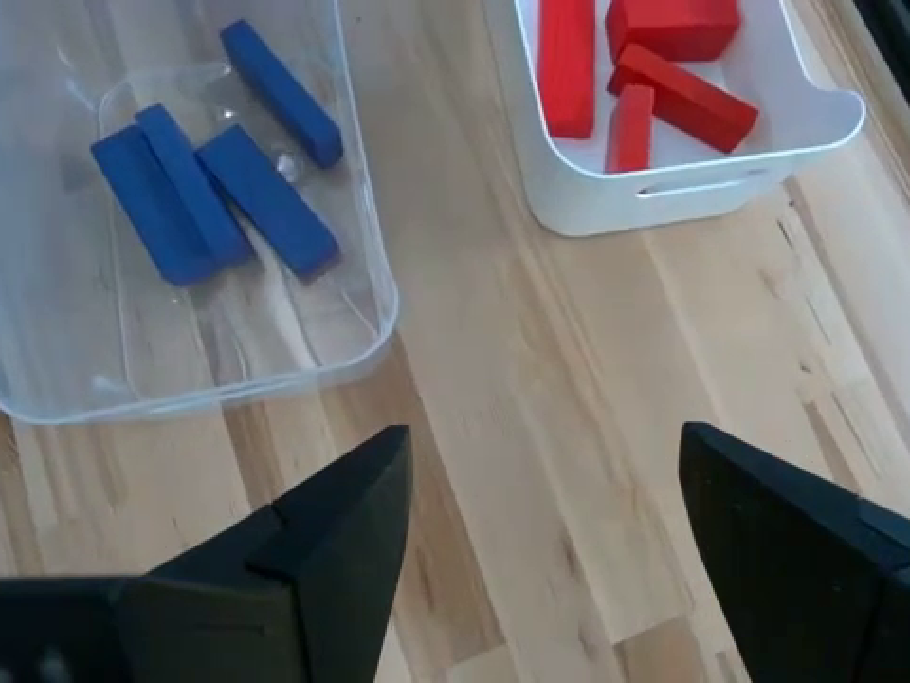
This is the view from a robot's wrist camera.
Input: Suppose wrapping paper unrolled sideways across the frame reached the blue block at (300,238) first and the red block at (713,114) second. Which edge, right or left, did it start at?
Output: left
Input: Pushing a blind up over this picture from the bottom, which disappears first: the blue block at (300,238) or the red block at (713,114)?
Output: the blue block
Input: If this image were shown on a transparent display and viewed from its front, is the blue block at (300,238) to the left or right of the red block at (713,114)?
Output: left
